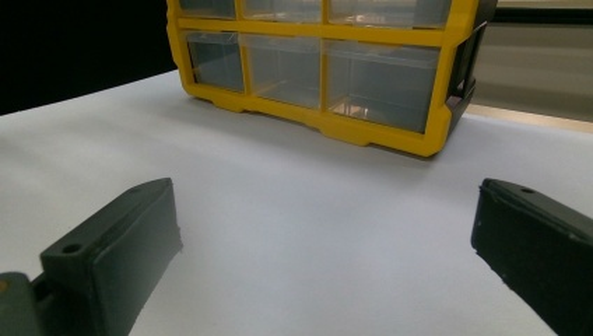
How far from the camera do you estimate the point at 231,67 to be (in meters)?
0.416

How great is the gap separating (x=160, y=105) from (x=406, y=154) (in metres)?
0.365

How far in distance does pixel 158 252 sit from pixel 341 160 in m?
0.242

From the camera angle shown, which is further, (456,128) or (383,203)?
(456,128)

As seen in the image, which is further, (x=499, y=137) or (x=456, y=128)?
(x=456, y=128)

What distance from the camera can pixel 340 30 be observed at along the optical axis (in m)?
0.296

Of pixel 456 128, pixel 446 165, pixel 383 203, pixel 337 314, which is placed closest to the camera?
pixel 337 314

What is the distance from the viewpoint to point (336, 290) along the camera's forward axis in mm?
180

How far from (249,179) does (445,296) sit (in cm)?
18.0

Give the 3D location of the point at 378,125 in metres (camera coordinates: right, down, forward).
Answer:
(0.086, -0.044, 0.318)

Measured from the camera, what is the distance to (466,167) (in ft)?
0.947

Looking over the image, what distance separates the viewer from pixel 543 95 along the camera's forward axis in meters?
0.740

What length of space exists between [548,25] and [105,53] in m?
1.184

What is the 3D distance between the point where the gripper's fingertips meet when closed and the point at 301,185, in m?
0.160

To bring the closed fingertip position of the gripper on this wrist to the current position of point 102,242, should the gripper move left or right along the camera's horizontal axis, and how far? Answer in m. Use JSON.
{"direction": "left", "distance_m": 0.047}

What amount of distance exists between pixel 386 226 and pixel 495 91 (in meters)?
0.771

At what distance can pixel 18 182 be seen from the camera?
0.956ft

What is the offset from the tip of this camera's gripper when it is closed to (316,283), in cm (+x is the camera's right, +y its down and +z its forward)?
(0.4, 6.4, 7.2)

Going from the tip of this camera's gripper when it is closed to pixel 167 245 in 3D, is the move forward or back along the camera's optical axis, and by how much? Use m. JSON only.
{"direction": "back", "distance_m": 0.028}

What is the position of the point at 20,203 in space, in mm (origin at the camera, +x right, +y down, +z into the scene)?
(-240, 31, 263)

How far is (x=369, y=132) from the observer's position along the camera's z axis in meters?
0.316

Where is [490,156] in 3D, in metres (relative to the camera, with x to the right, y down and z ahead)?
(0.195, -0.012, 0.304)

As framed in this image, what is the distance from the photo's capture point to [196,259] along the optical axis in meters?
0.203

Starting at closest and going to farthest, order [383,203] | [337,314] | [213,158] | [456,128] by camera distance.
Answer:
[337,314], [383,203], [213,158], [456,128]

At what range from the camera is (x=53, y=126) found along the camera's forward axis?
406mm

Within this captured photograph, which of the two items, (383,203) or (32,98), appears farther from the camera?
(32,98)

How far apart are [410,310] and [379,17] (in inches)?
9.57
